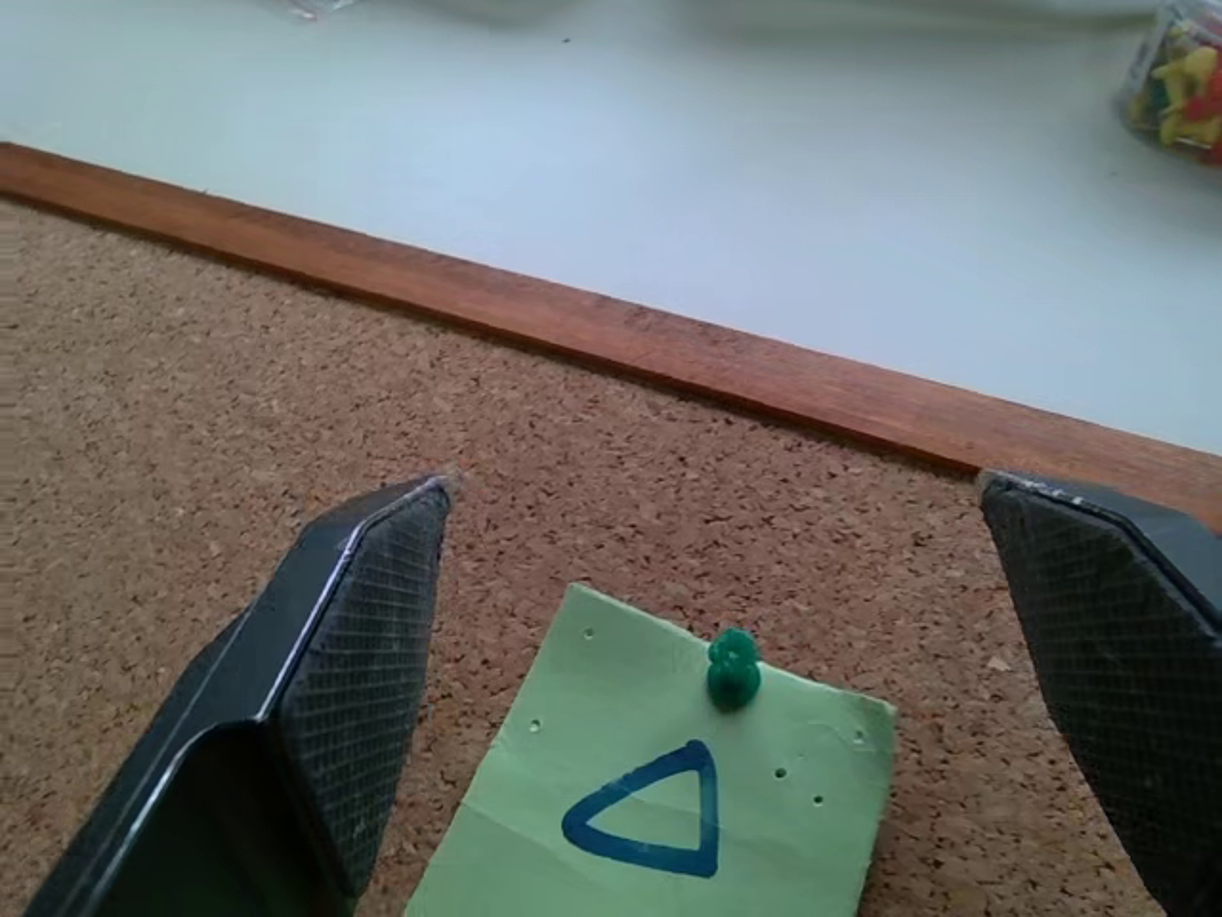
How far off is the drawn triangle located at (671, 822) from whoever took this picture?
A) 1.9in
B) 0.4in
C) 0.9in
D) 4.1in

D)

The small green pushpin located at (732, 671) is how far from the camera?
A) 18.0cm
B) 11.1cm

B)

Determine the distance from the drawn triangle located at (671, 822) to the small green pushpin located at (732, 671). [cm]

2.3cm

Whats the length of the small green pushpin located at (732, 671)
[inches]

0.5in

